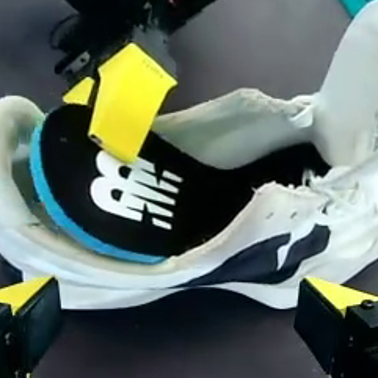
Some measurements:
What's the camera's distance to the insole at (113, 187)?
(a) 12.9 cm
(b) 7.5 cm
a
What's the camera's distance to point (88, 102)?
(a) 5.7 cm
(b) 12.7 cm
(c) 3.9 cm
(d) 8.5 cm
b
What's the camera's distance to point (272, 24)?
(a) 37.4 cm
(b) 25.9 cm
a
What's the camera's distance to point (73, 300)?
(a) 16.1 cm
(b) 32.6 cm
a
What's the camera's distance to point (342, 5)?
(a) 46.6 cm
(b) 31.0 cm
a
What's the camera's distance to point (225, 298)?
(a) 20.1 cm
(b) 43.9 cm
a
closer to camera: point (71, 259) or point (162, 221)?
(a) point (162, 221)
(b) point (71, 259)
b
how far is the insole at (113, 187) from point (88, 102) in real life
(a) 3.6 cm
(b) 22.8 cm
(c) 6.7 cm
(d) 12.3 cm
a
